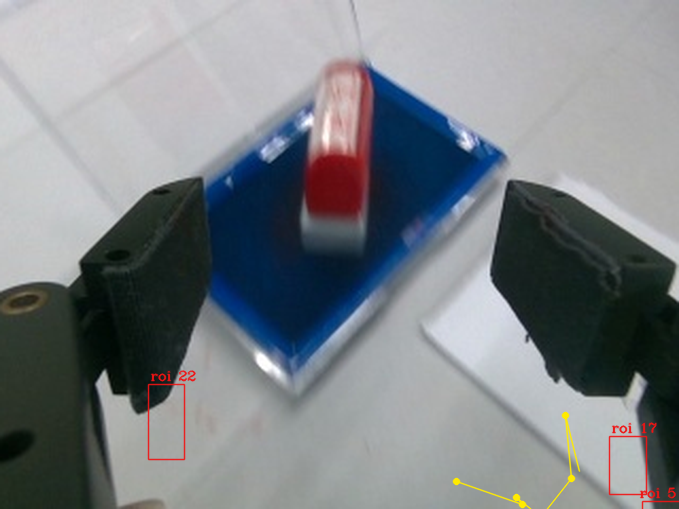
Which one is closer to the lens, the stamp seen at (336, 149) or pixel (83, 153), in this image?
the stamp seen at (336, 149)

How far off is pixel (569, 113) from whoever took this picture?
237 millimetres

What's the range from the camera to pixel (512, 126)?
231 millimetres

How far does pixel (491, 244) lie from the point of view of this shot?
201 millimetres

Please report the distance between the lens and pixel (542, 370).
174 millimetres

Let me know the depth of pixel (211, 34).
251 millimetres

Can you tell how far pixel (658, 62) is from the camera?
259 millimetres

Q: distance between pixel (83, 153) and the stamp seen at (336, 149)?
139 millimetres

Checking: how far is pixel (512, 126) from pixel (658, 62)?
103 millimetres

